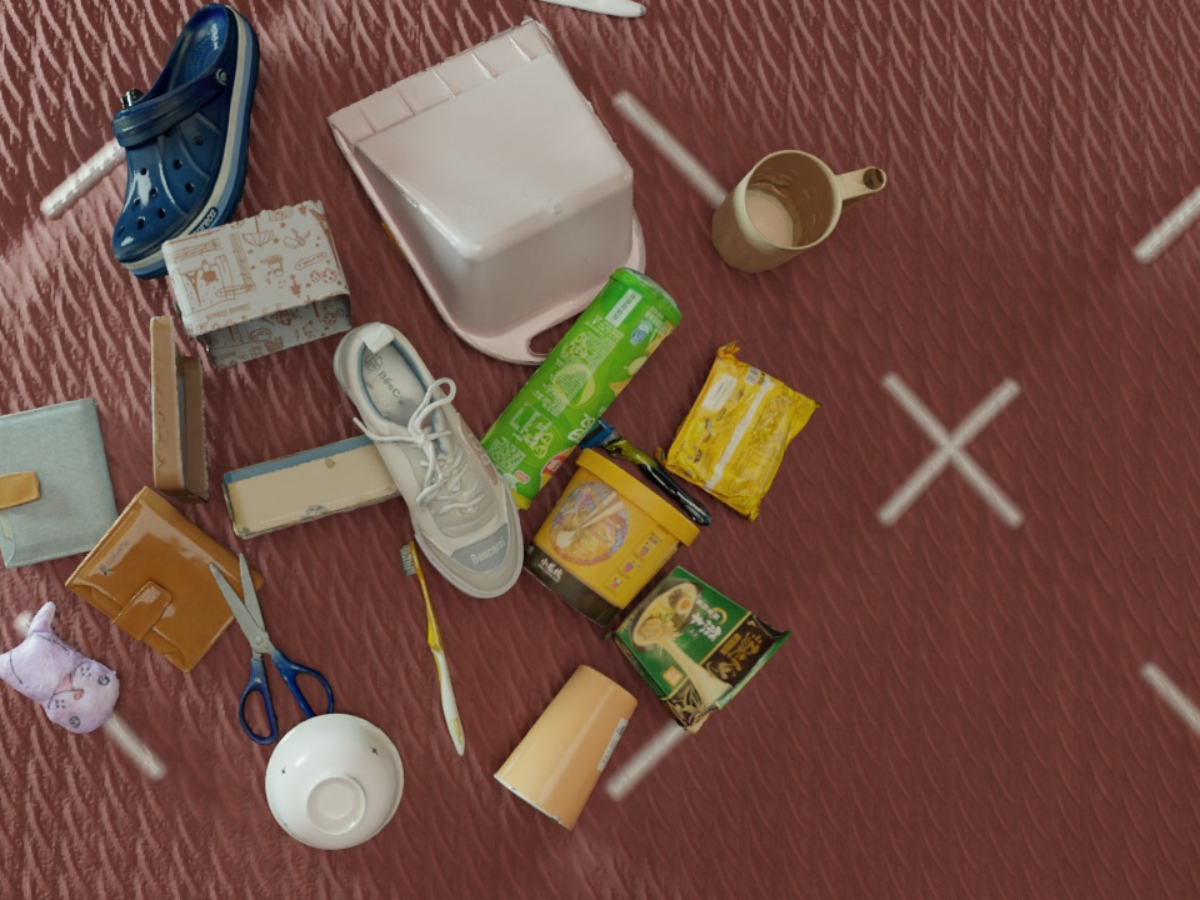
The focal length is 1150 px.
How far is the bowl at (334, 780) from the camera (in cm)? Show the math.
Edges: (264, 780), (404, 780)
True span across the line of sight ~ 11.6 cm
Span in pixels = 404 - 264 = 140 px
Depth = focal length * true span / span in pixels = 1150 * 11.6 / 140 = 95.3 cm
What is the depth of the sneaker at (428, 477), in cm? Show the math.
Edges: (365, 324), (504, 593)
True span across the line of sight ~ 23.6 cm
Span in pixels = sqrt((504 - 365)**2 + (593 - 324)**2) = 303 px
Depth = focal length * true span / span in pixels = 1150 * 23.6 / 303 = 89.6 cm
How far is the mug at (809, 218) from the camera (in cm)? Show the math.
Edges: (748, 272), (869, 166)
True span across the line of sight ~ 14.0 cm
Span in pixels = sqrt((869 - 748)**2 + (272 - 166)**2) = 161 px
Depth = focal length * true span / span in pixels = 1150 * 14.0 / 161 = 100.0 cm
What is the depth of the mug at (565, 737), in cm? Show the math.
Edges: (613, 681), (531, 805)
True span across the line of sight ~ 12.7 cm
Span in pixels = sqrt((613 - 531)**2 + (805 - 681)**2) = 149 px
Depth = focal length * true span / span in pixels = 1150 * 12.7 / 149 = 98.0 cm
